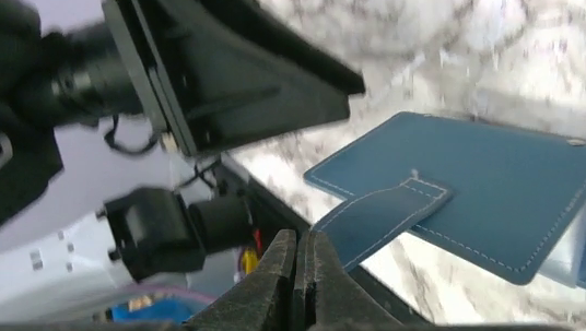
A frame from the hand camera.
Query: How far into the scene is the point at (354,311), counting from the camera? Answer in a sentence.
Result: The depth is 8.1 cm.
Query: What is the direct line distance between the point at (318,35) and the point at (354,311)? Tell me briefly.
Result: Straight line: 31.9 cm.
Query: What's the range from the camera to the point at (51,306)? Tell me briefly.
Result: Roughly 43.3 cm.
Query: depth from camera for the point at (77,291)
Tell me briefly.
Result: Estimated at 43.7 cm.
